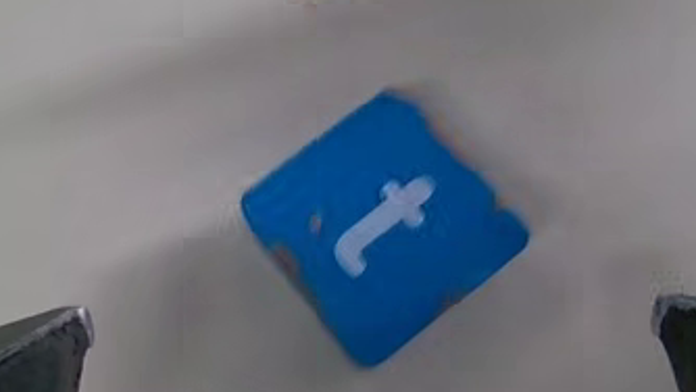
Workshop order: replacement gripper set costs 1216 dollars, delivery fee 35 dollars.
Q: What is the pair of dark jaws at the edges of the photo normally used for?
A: Gripping and picking up objects
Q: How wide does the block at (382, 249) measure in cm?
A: 2.9 cm
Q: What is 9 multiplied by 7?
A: 63
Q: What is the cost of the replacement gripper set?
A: 1216 dollars
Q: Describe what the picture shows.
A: A worn blue square block with a white letter-like mark lies on a pale grey surface, with a dark gripper finger at each lower corner of the view.
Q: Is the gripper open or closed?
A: The gripper is open.
